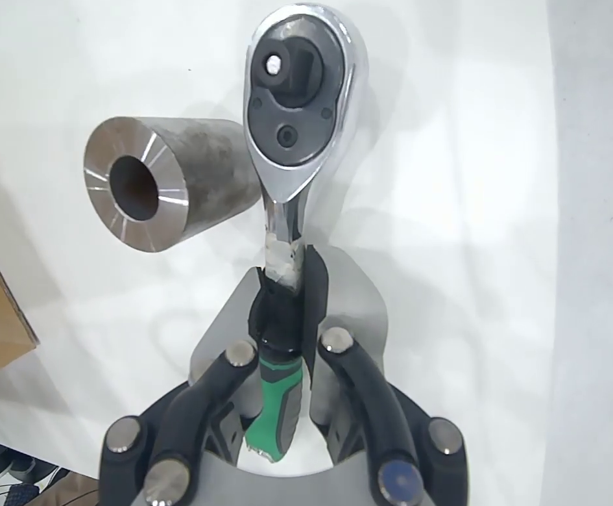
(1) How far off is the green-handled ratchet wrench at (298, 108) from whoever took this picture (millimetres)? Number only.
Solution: 83
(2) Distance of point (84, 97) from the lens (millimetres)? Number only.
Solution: 144
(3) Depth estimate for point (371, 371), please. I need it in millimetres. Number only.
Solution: 76
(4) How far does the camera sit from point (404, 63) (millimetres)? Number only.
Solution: 101
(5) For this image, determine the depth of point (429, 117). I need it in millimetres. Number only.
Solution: 105
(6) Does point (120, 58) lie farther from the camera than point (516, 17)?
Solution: yep
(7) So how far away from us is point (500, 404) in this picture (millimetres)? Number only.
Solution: 135
